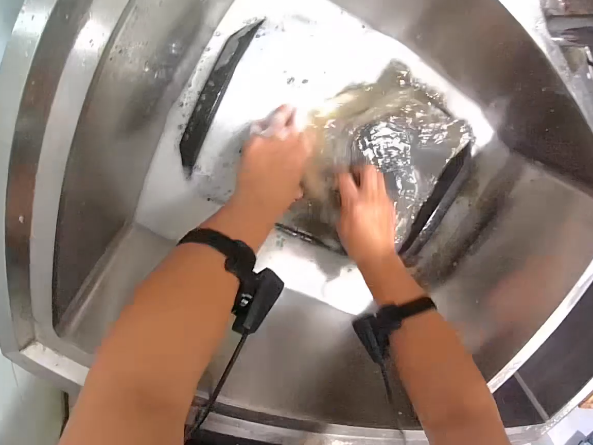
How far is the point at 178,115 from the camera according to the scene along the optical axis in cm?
39.6

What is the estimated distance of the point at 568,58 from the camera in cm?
15.7

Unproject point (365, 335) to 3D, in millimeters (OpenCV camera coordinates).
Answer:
(93, 152, 402)

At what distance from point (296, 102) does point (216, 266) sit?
0.825 ft

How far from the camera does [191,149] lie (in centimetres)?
41.4

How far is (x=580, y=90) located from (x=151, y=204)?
0.52 m

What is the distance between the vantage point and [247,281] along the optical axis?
0.29 m

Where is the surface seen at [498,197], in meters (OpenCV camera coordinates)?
(0.357, -0.051, 0.480)

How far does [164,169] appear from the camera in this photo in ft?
1.37

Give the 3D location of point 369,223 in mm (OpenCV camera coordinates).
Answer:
(96, 1, 411)

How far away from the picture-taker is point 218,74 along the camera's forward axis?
1.220 ft

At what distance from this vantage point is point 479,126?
43.7 centimetres

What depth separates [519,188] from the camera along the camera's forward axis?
18.49 inches

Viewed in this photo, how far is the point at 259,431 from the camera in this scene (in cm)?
30.3

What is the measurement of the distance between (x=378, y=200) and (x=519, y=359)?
293 millimetres

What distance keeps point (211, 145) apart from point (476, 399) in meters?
0.45

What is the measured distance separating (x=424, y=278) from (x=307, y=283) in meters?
0.23
